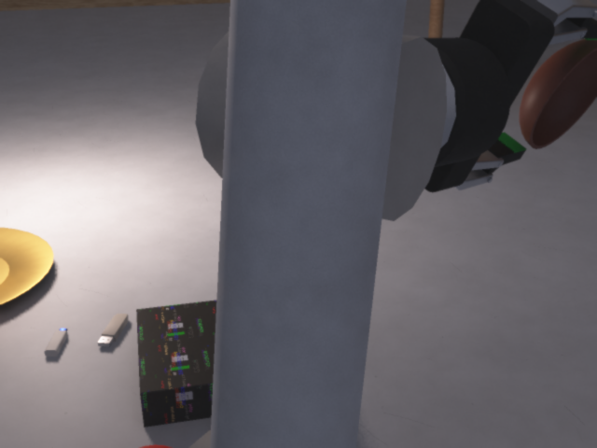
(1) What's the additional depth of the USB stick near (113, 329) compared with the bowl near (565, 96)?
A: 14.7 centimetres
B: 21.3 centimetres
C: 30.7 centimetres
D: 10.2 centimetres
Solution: A
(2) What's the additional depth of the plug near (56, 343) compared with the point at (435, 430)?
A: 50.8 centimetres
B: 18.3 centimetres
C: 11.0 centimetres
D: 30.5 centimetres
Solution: C
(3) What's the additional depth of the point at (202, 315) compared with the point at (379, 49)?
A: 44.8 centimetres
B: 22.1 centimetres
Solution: A
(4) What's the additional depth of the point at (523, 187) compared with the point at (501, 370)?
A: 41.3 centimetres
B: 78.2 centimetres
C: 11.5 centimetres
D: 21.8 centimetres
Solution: A
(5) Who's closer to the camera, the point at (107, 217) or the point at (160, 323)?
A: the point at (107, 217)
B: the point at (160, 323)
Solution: B
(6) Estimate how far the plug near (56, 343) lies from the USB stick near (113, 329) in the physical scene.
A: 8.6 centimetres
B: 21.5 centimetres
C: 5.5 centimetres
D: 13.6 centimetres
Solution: C
